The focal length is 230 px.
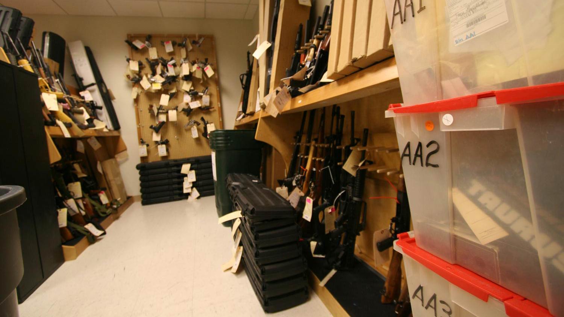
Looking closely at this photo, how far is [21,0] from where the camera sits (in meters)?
2.71

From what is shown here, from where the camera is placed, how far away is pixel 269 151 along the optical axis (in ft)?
7.88

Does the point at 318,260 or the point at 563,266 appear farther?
the point at 318,260

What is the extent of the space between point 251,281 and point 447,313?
1022mm

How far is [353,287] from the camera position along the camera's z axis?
42.5 inches

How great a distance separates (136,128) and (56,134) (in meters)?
1.69

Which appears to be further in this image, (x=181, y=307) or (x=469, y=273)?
(x=181, y=307)

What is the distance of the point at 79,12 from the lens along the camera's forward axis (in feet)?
10.0

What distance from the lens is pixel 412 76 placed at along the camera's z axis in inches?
18.7

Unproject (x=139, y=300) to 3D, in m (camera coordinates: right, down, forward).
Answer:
(-0.75, 0.75, 1.24)

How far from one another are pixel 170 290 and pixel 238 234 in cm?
47

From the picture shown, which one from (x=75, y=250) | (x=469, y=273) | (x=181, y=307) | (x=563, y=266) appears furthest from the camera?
(x=75, y=250)

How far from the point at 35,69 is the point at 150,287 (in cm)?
225

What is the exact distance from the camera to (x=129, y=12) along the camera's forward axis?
3.17 metres

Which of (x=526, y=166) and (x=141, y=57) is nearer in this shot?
(x=526, y=166)

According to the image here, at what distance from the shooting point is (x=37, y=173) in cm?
148

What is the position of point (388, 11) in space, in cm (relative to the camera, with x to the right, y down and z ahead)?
(23, -32, 51)

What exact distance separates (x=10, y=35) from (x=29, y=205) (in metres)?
1.59

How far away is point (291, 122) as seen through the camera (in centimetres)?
185

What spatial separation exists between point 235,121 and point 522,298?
3.12 metres

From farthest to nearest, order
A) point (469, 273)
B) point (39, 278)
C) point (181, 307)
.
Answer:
point (39, 278) → point (181, 307) → point (469, 273)

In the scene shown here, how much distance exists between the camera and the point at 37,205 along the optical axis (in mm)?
1457

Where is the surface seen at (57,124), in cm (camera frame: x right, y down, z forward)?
(-176, -26, 183)
